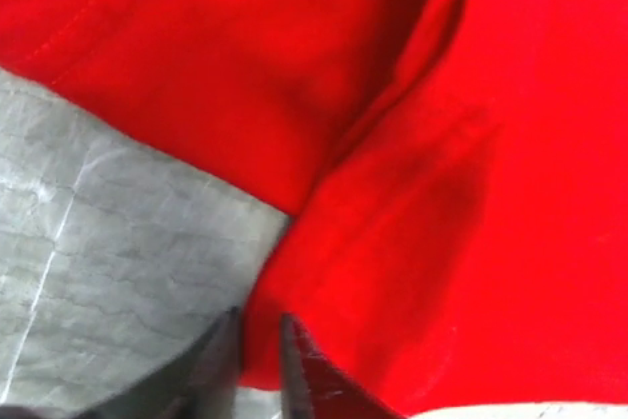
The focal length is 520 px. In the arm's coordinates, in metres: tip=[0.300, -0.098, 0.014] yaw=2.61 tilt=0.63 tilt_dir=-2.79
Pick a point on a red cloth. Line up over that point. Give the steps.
Red cloth: pixel (472, 114)
Where the gripper would land: (251, 316)
Offset right in the picture ≈ 0.061 m
Offset up in the picture ≈ 0.057 m
Picture right, in the arm's axes = (cos(yaw), sin(yaw)) = (cos(2.61), sin(2.61)) = (-0.862, 0.507)
Picture up, in the arm's axes = (-sin(yaw), cos(yaw)) = (-0.507, -0.862)
Move = offset right × picture right + offset up × picture up = 0.061 × (-0.862, 0.507) + 0.057 × (-0.507, -0.862) = (-0.081, -0.018) m
New position = tip + move = (0.300, -0.098) + (-0.081, -0.018) = (0.219, -0.116) m
Distance to move = √((-0.081)² + (-0.018)²) = 0.083 m
Lined up before moving (within 0.02 m)? 0.083 ≥ 0.02, so no
